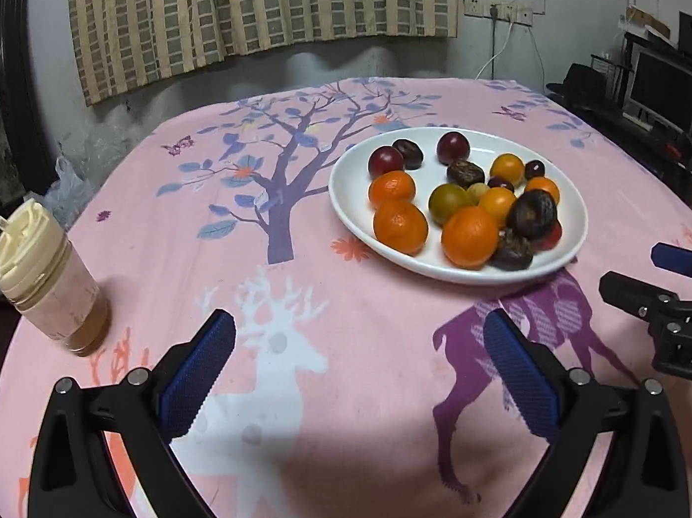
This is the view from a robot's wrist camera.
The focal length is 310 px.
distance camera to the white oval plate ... 12 inches
